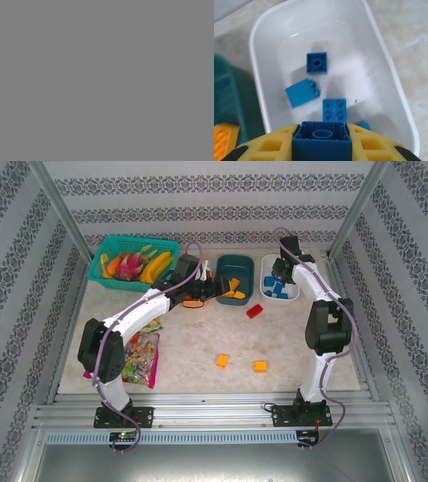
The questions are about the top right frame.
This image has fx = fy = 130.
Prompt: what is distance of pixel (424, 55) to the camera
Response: 0.204 m

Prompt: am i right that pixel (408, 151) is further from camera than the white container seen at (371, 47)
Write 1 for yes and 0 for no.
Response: 0

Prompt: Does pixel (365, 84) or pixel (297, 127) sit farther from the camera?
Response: pixel (365, 84)

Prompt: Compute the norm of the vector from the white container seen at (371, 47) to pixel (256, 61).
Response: 0.156 m

